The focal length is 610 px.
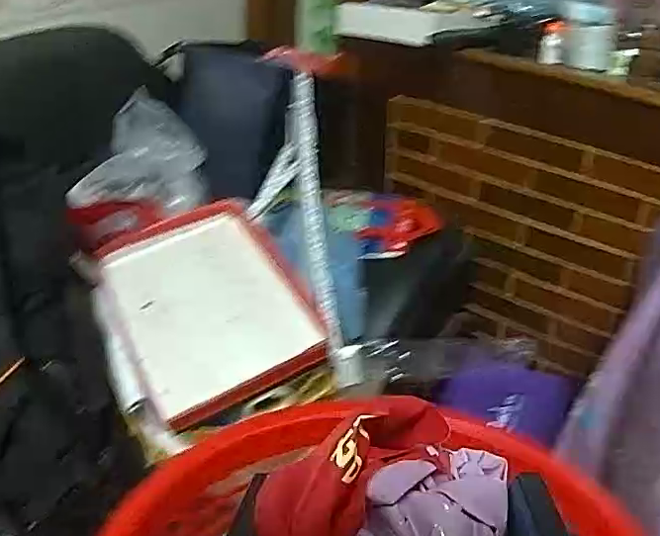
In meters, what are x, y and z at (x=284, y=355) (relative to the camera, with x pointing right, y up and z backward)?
(-0.051, -0.095, -0.665)

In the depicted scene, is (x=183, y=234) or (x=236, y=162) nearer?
(x=183, y=234)

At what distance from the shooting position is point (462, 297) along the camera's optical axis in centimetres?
108.1

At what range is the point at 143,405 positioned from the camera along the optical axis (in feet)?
2.07

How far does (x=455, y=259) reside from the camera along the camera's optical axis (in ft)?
3.34

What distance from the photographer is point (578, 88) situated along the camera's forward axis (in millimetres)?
877

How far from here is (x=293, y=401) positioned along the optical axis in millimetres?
684

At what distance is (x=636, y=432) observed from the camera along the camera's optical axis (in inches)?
15.08

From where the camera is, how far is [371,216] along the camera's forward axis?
103.1cm

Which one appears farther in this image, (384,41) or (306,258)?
(384,41)

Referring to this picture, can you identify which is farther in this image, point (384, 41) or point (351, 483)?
point (384, 41)

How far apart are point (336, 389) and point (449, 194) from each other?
1.695 ft

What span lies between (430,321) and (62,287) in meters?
0.58

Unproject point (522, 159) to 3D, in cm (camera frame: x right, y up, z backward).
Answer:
(32.1, 18.8, -98.2)

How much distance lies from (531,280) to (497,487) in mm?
998

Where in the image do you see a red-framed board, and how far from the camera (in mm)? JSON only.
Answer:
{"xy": [208, 306], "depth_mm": 732}

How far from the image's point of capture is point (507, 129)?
3.236 ft

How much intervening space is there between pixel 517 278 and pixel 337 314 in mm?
398
